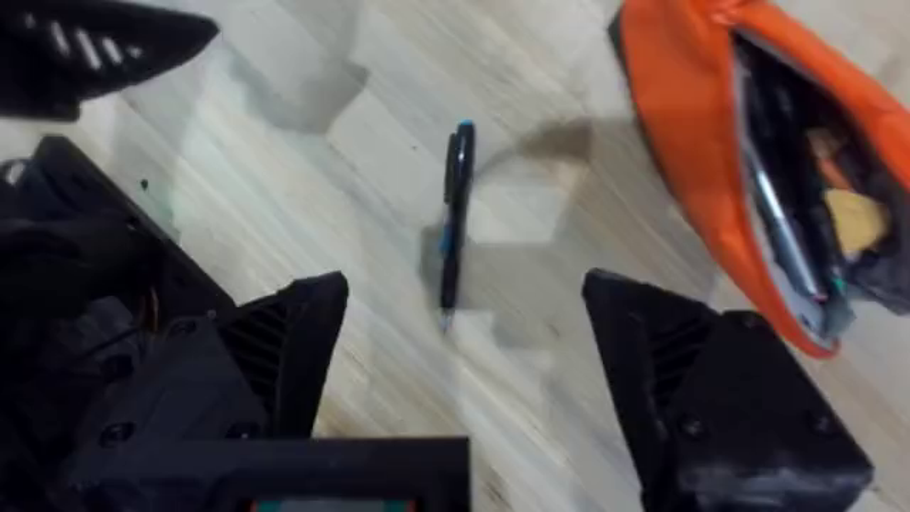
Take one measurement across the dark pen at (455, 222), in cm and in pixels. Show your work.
Physical size ≈ 14.9 cm
Edges: (447, 330), (463, 121)
Size in the image = √((463 − 447)² + (330 − 121)²) = 210 px
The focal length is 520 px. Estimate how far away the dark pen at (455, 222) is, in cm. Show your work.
Distance from the camera = focal length × physical size / size in the image = 520 × 14.9 / 210 = 36.9 cm
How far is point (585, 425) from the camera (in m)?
0.37
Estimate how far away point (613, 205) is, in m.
0.34
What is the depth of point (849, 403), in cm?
33.2
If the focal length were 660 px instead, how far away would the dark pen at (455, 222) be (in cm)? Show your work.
Distance from the camera = focal length × physical size / size in the image = 660 × 14.9 / 210 = 46.8 cm
